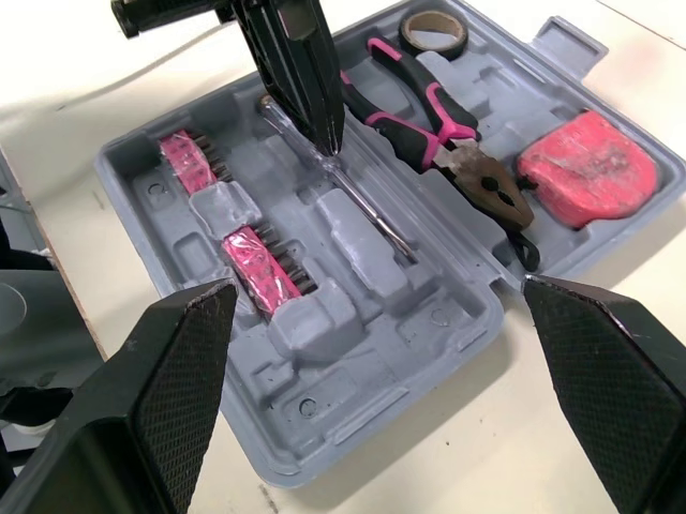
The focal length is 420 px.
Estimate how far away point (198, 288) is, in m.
0.09
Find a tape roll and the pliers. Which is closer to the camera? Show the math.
Tape roll: at (427, 21), depth ≈ 27.5 cm
Pliers: at (448, 150), depth ≈ 22.1 cm
Comparison: 22.1 < 27.5
Closer to the camera: pliers
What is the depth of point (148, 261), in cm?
19.8
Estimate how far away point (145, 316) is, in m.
0.07
